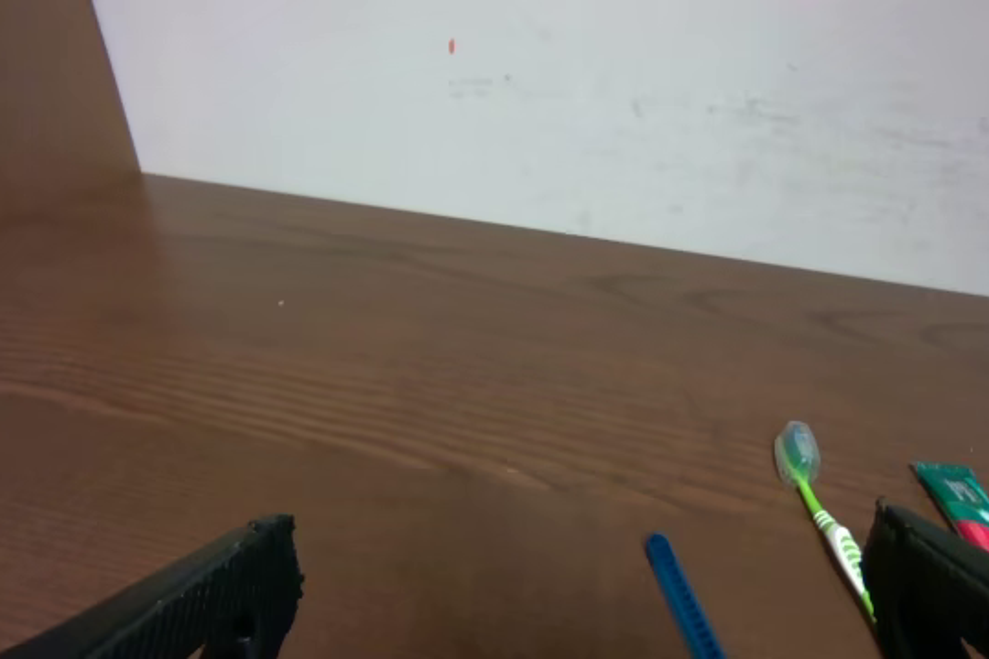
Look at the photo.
measured fingertip distance to the toothbrush near <795, 447>: 0.282 m
gripper advance to level with the toothpaste: 0.197 m
TCP lateral offset to the toothpaste: Right 0.221 m
